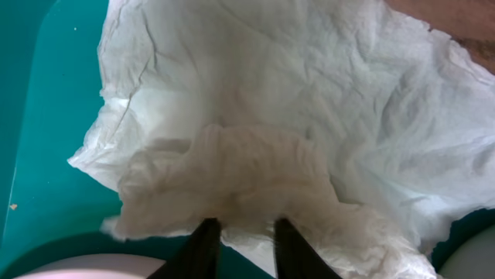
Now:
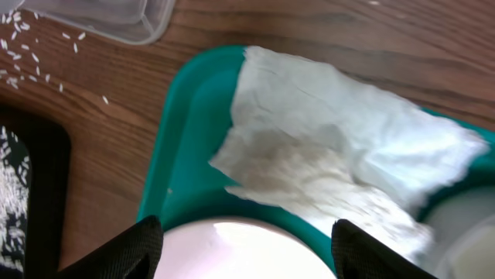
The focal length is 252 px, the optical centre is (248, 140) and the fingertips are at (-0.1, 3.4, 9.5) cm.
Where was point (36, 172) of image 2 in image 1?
out of view
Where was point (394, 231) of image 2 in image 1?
out of view
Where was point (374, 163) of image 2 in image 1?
[370, 166]
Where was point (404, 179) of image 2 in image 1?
[420, 196]
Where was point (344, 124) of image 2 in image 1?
[322, 88]
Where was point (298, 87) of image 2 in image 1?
[230, 9]
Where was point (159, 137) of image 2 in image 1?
out of view
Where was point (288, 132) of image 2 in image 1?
[218, 101]
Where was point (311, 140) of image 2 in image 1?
[260, 118]
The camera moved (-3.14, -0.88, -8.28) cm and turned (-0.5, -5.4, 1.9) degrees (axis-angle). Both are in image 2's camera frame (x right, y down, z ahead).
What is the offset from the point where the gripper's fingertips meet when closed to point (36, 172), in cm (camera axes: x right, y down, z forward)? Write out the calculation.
Match in image 1: out of view, so can't triangulate
Depth by eye ≈ 19.0 cm
Right of the camera ≈ -16.2 cm
Down from the camera ≈ 2.4 cm
Offset = (right, down, depth) - fingertips = (-16.2, 2.4, 19.0) - (-0.1, 3.4, 9.5) = (-16.1, -1.0, 9.5) cm
Between the fingers? no
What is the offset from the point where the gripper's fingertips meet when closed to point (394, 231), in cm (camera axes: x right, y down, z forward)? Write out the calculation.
Match in image 1: out of view, so can't triangulate
Depth by eye ≈ 16.7 cm
Right of the camera = (x - centre x) × depth / focal length = (394 - 248) × 16.7 / 252 = 9.7 cm
Down from the camera = (y - centre y) × depth / focal length = (231 - 140) × 16.7 / 252 = 6.0 cm
Offset = (right, down, depth) - fingertips = (9.7, 6.0, 16.7) - (-0.1, 3.4, 9.5) = (9.8, 2.6, 7.2) cm
Between the fingers? no
